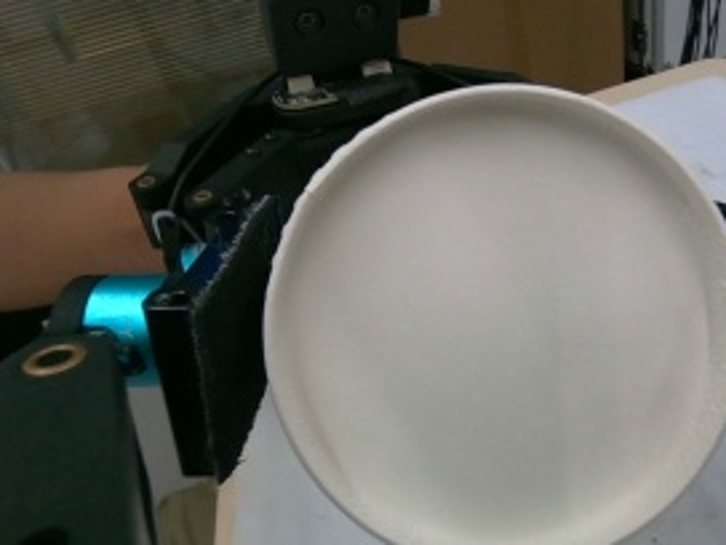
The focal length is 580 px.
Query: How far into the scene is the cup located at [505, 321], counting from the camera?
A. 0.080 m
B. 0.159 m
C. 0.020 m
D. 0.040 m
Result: A
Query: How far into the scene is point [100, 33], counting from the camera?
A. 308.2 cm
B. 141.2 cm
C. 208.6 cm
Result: C
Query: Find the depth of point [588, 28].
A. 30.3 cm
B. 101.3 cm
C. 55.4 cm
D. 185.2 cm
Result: D
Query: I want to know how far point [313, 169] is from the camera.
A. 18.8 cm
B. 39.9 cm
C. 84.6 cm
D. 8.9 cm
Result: A
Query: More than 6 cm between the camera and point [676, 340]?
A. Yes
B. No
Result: A
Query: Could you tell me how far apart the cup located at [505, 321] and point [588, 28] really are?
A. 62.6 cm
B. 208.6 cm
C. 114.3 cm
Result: B
